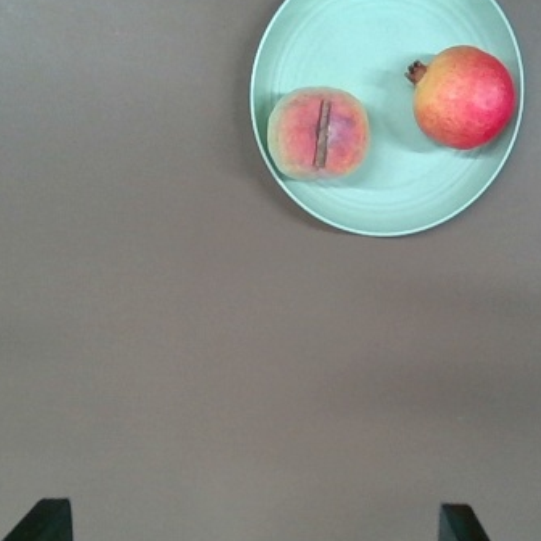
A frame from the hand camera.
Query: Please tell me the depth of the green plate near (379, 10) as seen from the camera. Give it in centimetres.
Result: 51.1 cm.
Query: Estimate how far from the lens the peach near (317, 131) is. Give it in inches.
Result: 17.2 in.
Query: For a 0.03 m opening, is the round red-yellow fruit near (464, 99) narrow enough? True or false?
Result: False.
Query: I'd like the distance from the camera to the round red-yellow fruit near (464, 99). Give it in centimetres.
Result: 47.0 cm.
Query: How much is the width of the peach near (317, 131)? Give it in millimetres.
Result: 74 mm.
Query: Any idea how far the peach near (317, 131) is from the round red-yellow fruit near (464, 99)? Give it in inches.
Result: 4.8 in.
